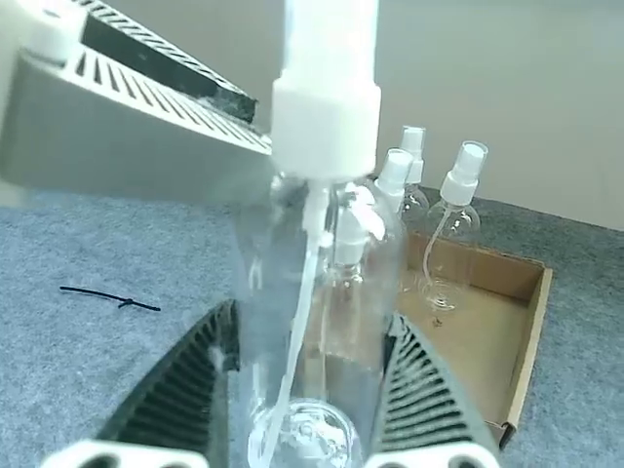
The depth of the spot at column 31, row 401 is 0.308 metres.
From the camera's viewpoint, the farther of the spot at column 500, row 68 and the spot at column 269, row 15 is the spot at column 269, row 15.
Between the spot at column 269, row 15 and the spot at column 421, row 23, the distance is 0.194 metres.
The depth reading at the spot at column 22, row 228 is 0.471 metres.
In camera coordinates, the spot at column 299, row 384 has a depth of 0.116 metres.
